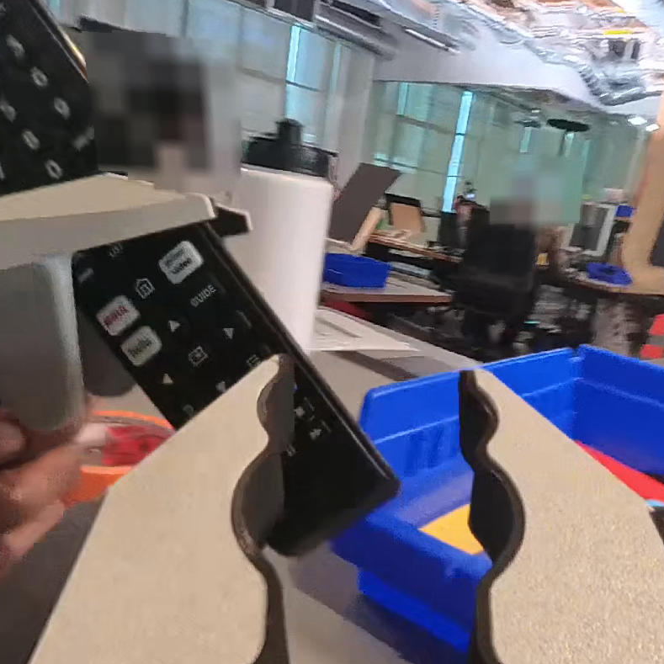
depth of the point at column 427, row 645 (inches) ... 11.2
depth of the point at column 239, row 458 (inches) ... 4.0
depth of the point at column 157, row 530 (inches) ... 3.5
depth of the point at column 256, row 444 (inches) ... 4.1
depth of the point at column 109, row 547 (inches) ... 3.4
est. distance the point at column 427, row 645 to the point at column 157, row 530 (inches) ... 9.4
